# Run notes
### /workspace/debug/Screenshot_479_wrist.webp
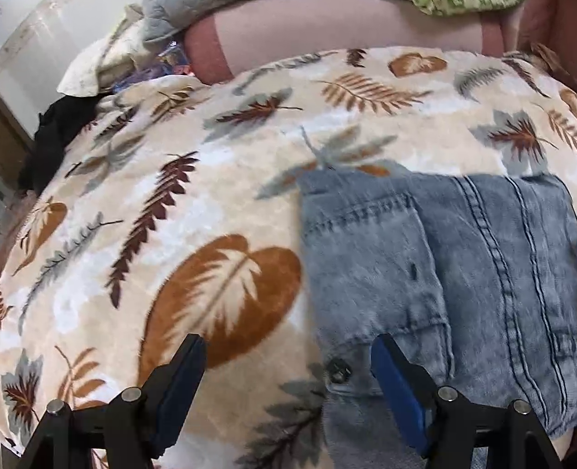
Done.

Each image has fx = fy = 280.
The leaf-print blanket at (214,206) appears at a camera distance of 28.5cm.
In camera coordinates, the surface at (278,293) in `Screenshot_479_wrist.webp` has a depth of 20.7cm.
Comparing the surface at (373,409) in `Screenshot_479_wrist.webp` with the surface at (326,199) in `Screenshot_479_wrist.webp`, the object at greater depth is the surface at (326,199) in `Screenshot_479_wrist.webp`.
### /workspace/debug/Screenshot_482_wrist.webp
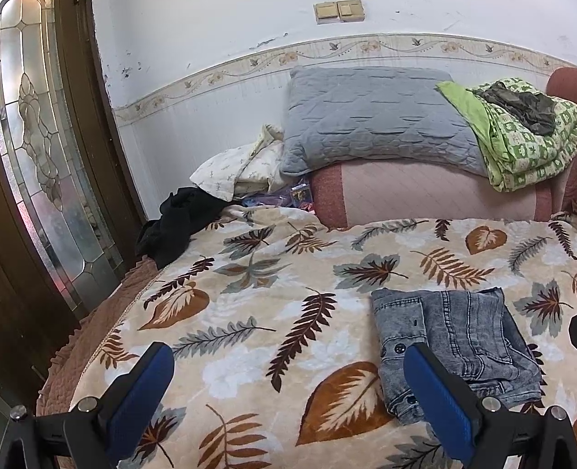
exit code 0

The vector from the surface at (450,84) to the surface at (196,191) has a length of 87.5cm.
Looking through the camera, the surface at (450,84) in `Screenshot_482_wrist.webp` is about 66.8cm away.
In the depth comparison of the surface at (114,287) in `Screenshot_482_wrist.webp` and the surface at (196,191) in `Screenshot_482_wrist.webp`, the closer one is the surface at (196,191) in `Screenshot_482_wrist.webp`.
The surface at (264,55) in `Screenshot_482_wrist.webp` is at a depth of 90.9cm.
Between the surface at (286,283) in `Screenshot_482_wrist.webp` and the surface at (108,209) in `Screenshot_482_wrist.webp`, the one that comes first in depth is the surface at (286,283) in `Screenshot_482_wrist.webp`.
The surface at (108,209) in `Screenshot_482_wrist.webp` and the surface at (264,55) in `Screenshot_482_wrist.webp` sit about 90.9cm from each other.
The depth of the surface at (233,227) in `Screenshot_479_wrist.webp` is 26.1cm.
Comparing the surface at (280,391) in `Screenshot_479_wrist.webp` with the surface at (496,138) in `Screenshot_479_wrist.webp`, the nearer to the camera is the surface at (280,391) in `Screenshot_479_wrist.webp`.
